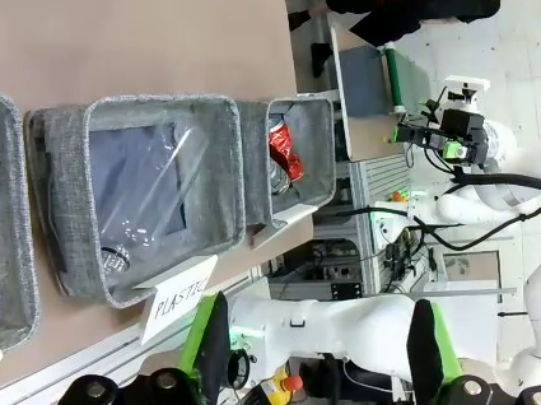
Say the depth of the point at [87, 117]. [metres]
Maybe 0.418 metres.
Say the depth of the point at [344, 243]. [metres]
Maybe 1.964 metres.
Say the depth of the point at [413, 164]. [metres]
Maybe 2.449 metres.
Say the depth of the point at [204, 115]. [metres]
Maybe 0.672 metres.
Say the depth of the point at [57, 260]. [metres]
Maybe 0.479 metres.
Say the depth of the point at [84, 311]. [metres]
Maybe 0.526 metres.
